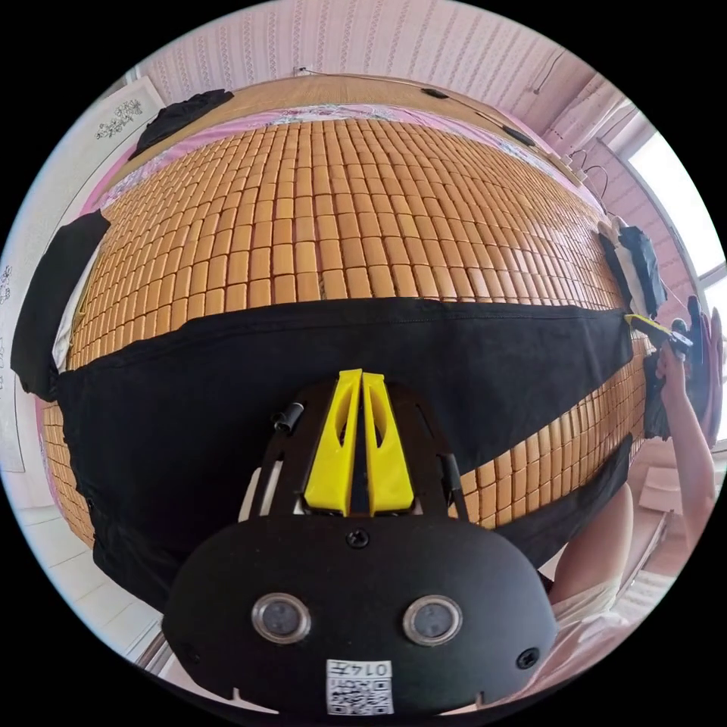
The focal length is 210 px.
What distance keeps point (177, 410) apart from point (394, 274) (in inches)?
10.40

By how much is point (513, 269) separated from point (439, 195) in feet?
0.520

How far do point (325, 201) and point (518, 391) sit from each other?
332mm

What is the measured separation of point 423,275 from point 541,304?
0.200 m

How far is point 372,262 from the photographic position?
217 millimetres

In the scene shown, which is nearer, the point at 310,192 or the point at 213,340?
the point at 213,340

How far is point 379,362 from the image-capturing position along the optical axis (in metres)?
0.187

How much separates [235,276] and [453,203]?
0.325 m

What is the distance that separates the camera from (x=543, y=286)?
25.3 centimetres

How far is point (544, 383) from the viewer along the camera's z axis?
21.0cm

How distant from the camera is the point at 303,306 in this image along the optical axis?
7.34 inches

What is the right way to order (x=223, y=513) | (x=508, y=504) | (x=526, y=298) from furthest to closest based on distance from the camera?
(x=526, y=298), (x=508, y=504), (x=223, y=513)

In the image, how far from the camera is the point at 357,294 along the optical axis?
20.9cm

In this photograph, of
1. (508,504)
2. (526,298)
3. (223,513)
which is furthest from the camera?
(526,298)

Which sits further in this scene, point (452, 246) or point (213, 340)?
point (452, 246)

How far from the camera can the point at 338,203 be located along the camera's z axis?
0.225 m

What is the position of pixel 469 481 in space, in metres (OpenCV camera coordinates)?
(0.109, 0.116, 0.192)

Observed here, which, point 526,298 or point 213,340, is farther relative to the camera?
point 526,298

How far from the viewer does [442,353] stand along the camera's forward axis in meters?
0.196

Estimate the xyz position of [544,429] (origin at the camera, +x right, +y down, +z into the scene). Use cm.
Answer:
(23.4, 7.6, 21.4)

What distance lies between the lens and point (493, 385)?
0.650ft

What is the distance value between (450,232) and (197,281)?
327 millimetres

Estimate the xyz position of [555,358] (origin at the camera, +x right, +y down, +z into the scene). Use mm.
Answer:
(250, -17, 215)
